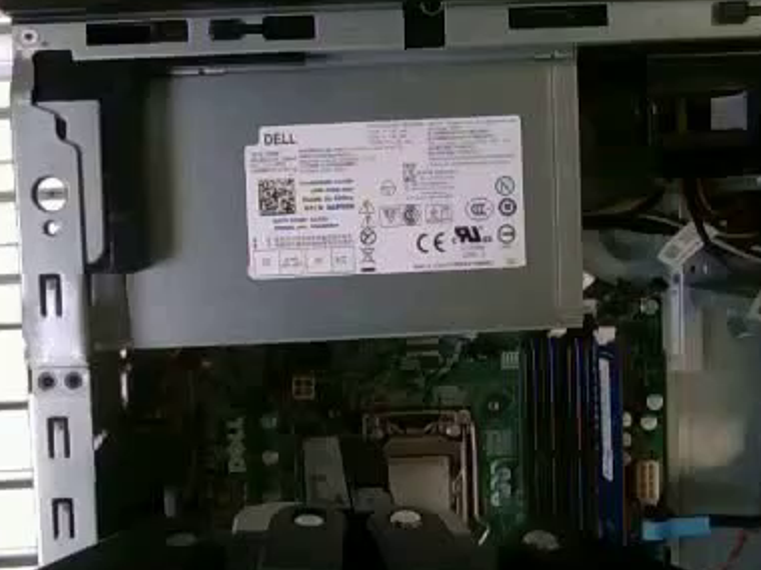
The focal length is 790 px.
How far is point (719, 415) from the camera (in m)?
0.388
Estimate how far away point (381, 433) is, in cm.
36.8
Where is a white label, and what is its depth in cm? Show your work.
Pixel: (413, 193)
Edges: (248, 203), (522, 191)
Apparent span = √((522 − 248)² + (203 − 191)²) = 274 px
Physical span ≈ 7.7 cm
Distance from the camera = focal length × physical span / apparent span = 790 × 7.7 / 274 = 22.2 cm
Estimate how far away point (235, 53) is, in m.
0.210
